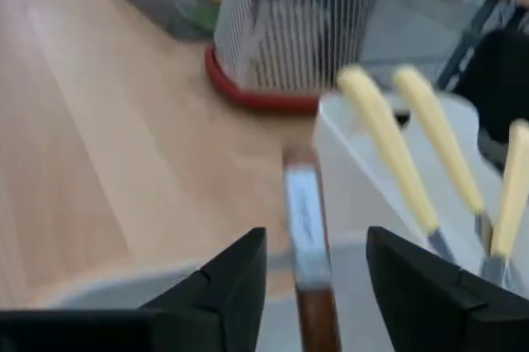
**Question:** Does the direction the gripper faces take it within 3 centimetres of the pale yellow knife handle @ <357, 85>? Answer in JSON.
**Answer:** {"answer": false}

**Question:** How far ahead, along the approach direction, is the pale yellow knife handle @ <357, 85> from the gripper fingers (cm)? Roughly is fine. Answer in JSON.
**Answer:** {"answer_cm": 13}

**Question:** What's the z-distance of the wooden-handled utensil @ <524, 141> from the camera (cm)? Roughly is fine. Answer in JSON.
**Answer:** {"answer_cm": 26}

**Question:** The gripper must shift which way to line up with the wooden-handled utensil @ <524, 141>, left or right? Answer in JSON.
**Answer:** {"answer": "right"}

